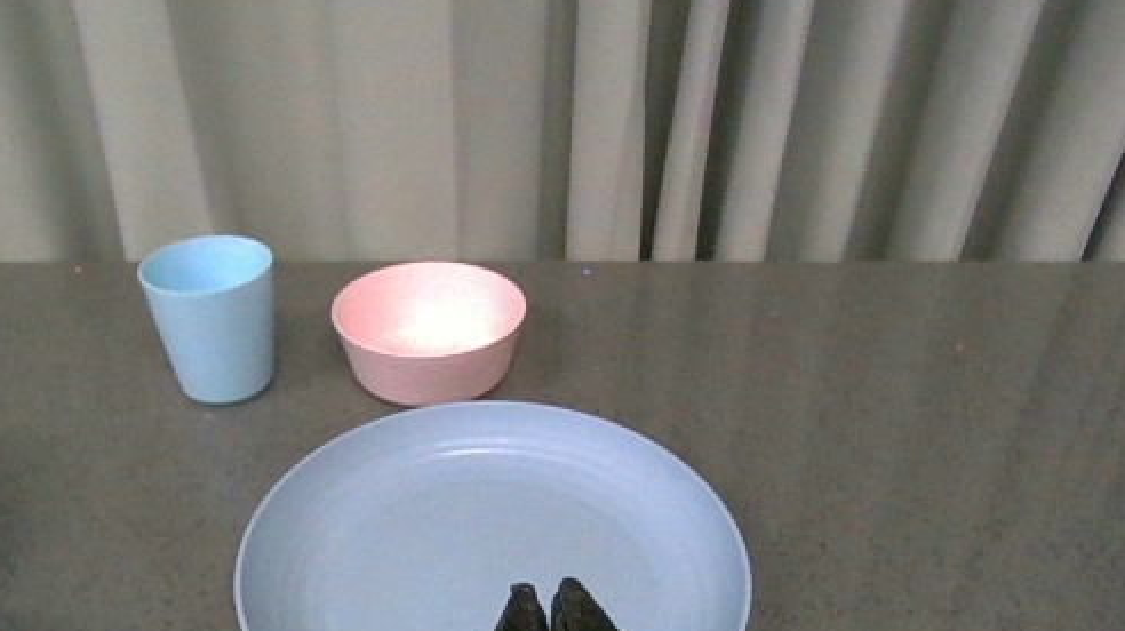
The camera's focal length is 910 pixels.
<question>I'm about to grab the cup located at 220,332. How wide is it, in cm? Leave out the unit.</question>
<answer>6.7</answer>
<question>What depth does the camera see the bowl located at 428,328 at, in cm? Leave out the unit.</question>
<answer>61.4</answer>
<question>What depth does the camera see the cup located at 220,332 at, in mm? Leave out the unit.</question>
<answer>522</answer>
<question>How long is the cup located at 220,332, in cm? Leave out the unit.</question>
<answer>10.5</answer>
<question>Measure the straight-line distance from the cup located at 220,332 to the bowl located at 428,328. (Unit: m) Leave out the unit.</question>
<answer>0.148</answer>
